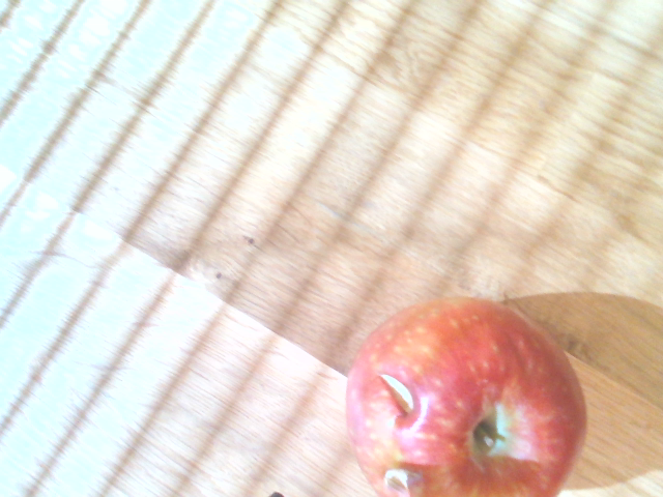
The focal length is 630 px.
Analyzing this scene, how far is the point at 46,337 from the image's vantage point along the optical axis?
234 millimetres

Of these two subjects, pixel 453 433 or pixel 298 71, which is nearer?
pixel 453 433

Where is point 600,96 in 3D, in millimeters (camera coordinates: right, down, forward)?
(97, -53, 230)

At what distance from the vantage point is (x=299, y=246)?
23.1cm

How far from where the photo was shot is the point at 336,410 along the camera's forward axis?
22.5 cm

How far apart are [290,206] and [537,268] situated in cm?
9.2

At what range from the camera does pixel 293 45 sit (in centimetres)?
23.9

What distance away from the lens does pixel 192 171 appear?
237 mm

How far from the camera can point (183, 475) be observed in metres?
0.226

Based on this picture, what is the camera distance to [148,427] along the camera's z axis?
0.228 m

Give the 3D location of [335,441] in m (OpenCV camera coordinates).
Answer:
(0.001, 0.071, 0.225)

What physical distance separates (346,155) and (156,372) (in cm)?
10.6

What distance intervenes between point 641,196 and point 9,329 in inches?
9.27

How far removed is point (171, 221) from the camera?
9.27 inches

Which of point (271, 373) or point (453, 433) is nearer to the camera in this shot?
point (453, 433)

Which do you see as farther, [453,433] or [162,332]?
[162,332]

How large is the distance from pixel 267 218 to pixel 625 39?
14.6 centimetres

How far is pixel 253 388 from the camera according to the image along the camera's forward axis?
0.228m

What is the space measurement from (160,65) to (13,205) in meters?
0.077

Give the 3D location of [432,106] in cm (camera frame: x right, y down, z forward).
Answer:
(3.7, -5.1, 23.3)
